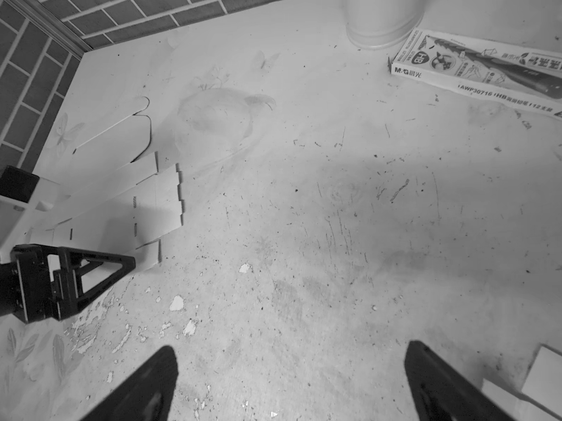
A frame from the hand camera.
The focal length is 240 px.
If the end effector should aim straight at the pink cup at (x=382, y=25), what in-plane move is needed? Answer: right 11.3cm, up 15.2cm
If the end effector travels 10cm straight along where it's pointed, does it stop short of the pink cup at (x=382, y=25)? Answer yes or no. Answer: yes
